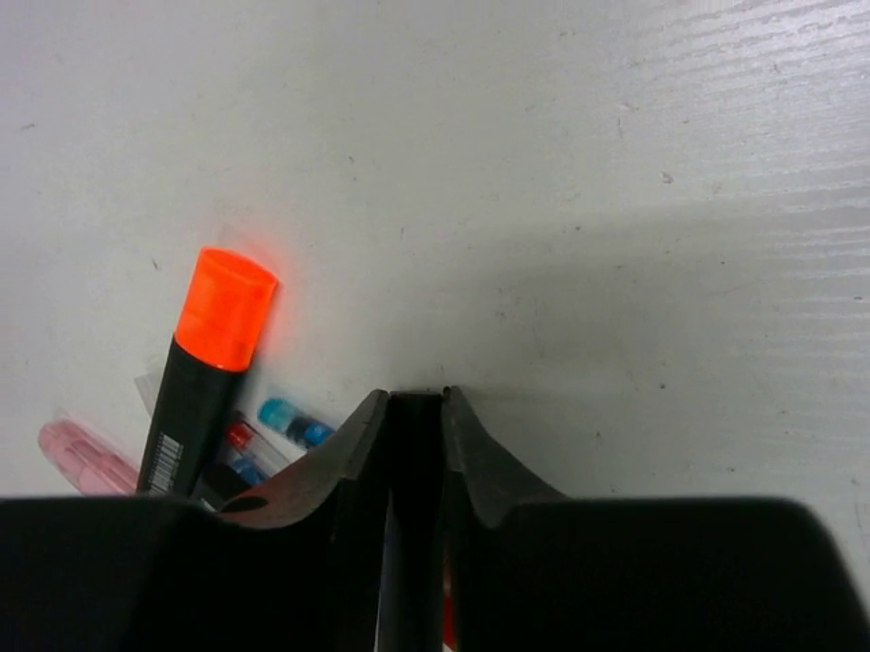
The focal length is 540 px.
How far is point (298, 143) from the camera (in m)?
0.153
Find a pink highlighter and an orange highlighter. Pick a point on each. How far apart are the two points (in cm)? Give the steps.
Pink highlighter: at (89, 462), depth ~ 23.5 cm
Orange highlighter: at (231, 291), depth ~ 16.3 cm
Offset in the image plane ~ 11.6 cm
Depth offset = 23.5 - 16.3 = 7.2 cm
Distance = sqrt(offset in the image plane**2 + depth offset**2) = sqrt(11.6**2 + 7.2**2) = 13.7 cm
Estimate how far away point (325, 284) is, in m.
0.162
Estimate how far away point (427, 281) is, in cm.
14.6
